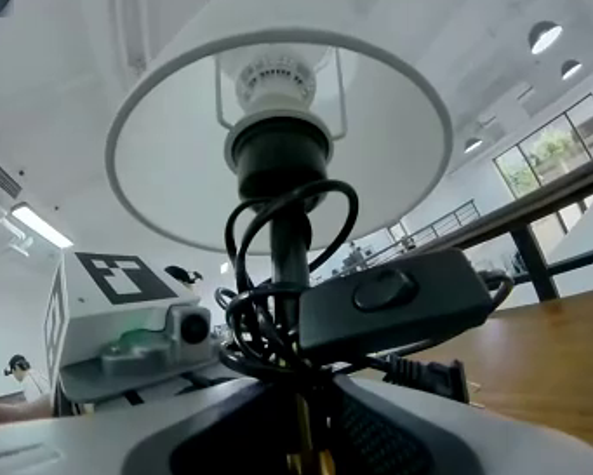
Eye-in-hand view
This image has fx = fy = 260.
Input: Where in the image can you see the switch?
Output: (390, 301)
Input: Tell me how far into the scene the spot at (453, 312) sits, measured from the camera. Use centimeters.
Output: 9
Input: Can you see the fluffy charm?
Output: no
